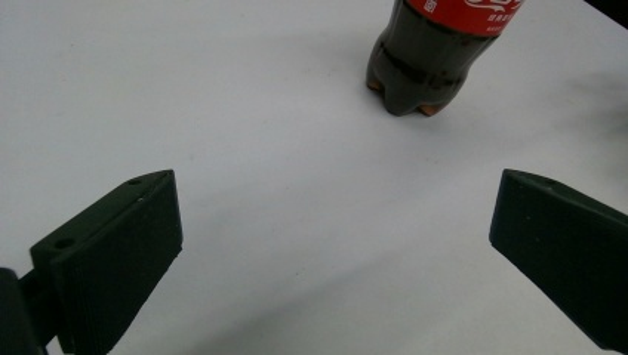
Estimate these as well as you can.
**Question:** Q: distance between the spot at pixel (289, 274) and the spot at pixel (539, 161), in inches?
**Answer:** 7.6 inches

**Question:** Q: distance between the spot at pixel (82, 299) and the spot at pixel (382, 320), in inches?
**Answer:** 4.5 inches

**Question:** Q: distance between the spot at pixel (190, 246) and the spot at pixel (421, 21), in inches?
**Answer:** 6.2 inches

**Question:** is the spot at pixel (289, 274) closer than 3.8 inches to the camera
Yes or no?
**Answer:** no

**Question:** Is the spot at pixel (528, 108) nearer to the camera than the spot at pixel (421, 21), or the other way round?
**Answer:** the spot at pixel (421, 21)

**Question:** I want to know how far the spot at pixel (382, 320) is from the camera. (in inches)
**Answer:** 5.4 inches

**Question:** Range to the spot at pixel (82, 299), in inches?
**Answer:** 2.3 inches

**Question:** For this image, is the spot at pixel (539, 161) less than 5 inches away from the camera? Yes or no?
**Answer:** no

